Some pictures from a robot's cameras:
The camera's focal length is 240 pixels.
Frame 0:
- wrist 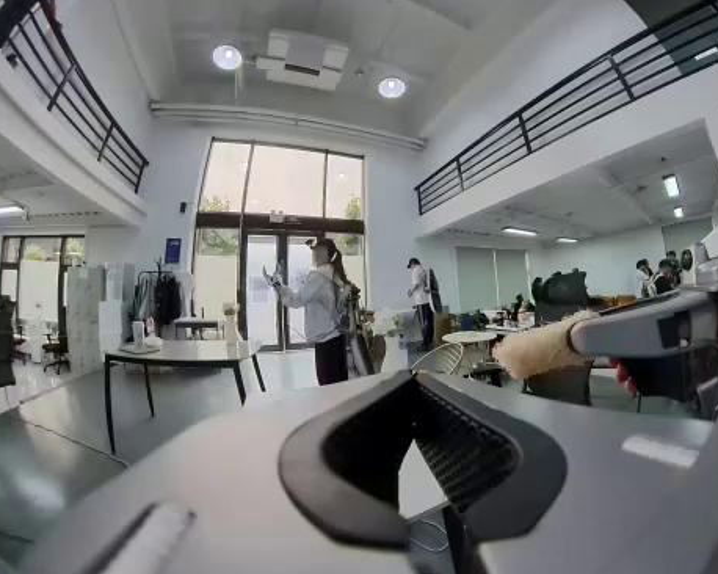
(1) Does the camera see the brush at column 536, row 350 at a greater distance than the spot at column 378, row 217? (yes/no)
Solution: No.
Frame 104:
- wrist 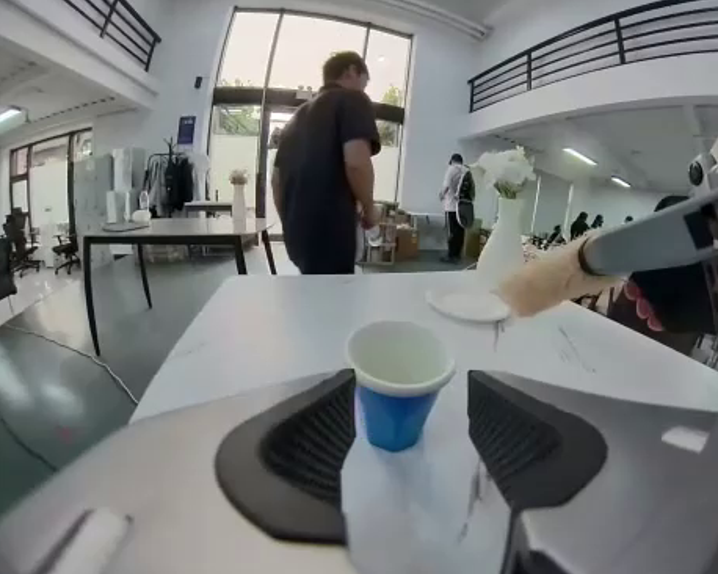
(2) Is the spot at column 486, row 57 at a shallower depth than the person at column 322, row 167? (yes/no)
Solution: No.
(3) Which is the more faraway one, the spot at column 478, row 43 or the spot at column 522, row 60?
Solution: The spot at column 478, row 43.
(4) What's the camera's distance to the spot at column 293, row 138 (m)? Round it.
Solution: 0.8 meters.
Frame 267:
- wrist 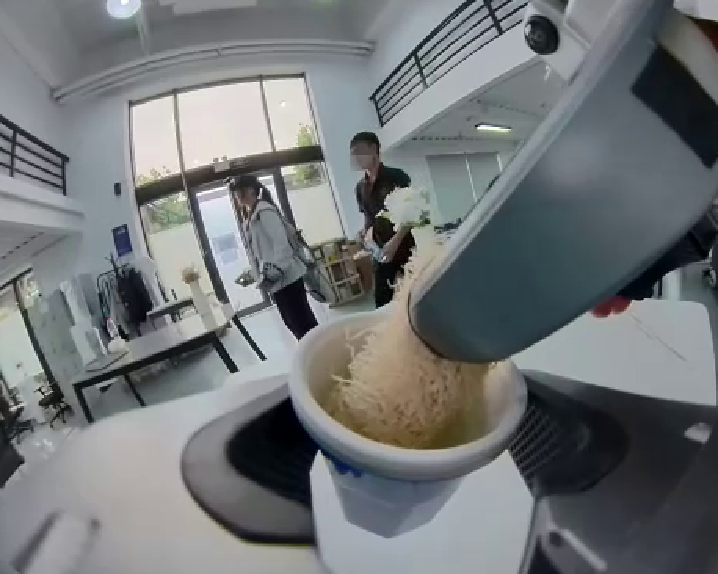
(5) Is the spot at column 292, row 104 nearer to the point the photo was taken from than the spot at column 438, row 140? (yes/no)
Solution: Yes.
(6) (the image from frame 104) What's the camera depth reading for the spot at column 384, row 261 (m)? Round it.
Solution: 3.3 meters.
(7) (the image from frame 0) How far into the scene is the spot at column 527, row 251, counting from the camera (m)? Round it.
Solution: 5.6 meters.
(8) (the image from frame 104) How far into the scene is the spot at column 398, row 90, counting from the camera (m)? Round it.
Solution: 3.6 meters.
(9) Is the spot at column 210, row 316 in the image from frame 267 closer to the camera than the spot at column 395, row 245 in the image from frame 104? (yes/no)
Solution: Yes.
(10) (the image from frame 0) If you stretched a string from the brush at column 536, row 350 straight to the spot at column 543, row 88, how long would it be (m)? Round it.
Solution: 4.3 meters.
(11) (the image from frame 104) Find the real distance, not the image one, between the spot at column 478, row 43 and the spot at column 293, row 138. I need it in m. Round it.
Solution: 5.6 meters.
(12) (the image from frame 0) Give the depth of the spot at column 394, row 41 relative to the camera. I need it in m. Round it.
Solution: 3.0 meters.
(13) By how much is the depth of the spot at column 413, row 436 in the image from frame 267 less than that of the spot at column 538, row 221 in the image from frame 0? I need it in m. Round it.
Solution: 4.1 meters.
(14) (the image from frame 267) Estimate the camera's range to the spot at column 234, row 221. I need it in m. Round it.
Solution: 4.0 meters.
